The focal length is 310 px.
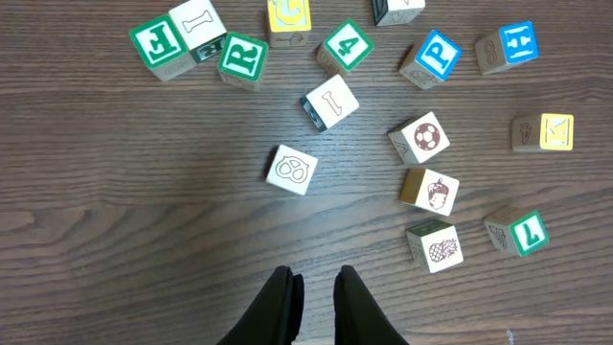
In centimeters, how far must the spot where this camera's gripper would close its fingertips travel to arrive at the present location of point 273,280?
1.5

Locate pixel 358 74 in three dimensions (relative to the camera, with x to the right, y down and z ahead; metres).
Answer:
(0.043, -0.083, 0.261)

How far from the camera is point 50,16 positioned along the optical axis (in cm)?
22.9

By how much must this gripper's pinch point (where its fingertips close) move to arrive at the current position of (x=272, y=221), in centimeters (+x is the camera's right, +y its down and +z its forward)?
(-2.7, 0.6, 15.8)

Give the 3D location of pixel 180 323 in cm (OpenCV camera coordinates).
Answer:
(-10.0, 11.9, 24.5)

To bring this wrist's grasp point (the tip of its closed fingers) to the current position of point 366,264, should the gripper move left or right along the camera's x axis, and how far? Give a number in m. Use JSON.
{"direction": "right", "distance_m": 0.051}

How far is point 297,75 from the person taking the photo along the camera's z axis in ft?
0.83

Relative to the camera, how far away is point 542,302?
0.29 meters

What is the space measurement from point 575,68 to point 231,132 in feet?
1.05

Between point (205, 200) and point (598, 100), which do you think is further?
point (598, 100)

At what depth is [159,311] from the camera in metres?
0.24

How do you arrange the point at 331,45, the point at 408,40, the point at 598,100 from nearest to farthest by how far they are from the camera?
the point at 331,45, the point at 408,40, the point at 598,100

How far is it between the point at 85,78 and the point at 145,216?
11.3 centimetres

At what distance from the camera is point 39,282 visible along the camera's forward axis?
231mm

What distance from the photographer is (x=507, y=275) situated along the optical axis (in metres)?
0.28

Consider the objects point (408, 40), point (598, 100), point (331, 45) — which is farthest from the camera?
point (598, 100)

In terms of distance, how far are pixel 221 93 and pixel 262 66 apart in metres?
0.04

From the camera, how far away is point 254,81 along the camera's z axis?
0.22 meters

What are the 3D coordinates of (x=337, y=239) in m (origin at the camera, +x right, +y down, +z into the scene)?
(0.026, 0.055, 0.261)

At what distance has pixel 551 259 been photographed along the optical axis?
28.9 cm

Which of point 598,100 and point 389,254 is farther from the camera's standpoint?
point 598,100

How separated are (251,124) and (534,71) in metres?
0.26

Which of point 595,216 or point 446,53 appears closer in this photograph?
point 446,53

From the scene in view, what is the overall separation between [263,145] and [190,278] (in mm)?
121

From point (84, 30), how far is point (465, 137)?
0.32 m

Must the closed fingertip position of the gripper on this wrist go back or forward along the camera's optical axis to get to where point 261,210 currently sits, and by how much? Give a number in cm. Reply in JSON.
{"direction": "forward", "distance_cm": 15.7}

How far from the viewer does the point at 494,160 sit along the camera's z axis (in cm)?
28.0
